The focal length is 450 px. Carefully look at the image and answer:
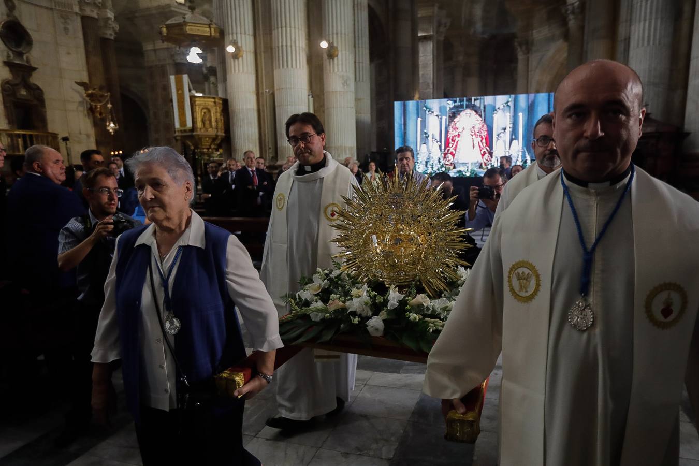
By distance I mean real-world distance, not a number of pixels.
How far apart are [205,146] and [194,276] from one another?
1055cm

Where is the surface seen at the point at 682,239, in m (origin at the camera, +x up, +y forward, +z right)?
(-0.02, 1.23, 0.91)

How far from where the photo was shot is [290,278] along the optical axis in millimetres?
3385

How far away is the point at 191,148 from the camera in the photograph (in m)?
12.2

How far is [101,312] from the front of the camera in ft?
6.46

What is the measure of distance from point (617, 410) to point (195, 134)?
37.5 ft

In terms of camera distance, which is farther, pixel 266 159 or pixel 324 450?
pixel 266 159

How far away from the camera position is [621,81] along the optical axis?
47.3 inches

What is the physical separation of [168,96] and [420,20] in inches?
471

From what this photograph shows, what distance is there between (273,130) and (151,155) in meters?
10.1

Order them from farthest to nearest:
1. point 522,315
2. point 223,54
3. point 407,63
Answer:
point 407,63 → point 223,54 → point 522,315

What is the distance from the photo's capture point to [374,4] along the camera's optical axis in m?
16.2

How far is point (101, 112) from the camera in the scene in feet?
56.7

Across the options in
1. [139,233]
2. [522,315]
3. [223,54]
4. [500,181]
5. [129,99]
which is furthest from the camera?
[129,99]

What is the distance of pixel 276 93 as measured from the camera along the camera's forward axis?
35.3 feet

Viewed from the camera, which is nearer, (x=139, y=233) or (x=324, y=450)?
(x=139, y=233)

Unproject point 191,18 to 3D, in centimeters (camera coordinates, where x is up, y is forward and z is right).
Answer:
(513, 1081, -378)

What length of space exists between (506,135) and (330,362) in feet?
36.4

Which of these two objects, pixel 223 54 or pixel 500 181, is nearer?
pixel 500 181

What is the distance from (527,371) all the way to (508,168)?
33.4 feet

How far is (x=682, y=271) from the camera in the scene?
48.2 inches

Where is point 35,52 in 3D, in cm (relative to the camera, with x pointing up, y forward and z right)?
(625, 1561, -1085)

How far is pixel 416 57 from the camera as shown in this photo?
57.4ft
